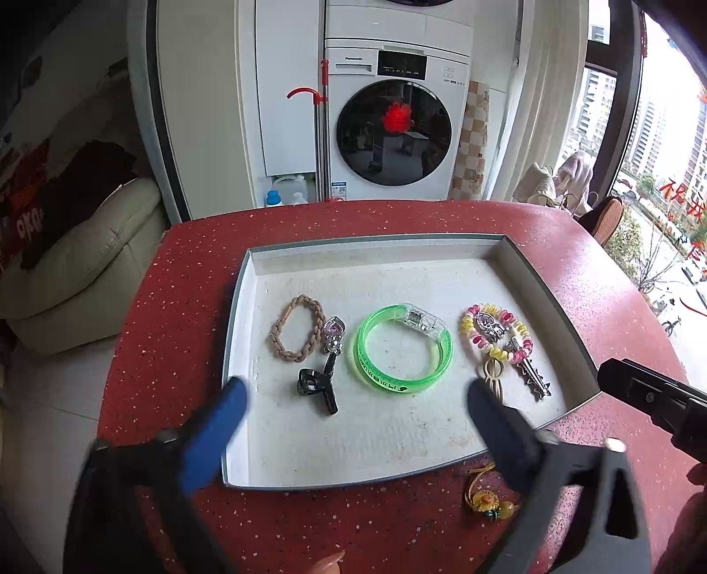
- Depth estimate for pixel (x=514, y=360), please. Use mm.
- Maybe 191 millimetres.
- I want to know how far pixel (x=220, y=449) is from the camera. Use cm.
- It's 7.9 centimetres away.
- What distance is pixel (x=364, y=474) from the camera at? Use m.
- It's roughly 0.153 metres from the lens.
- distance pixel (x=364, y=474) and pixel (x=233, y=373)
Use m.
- Around 0.113 metres.
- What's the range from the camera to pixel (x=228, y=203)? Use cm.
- 83.3 centimetres, roughly.
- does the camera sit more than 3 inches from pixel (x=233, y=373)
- Yes
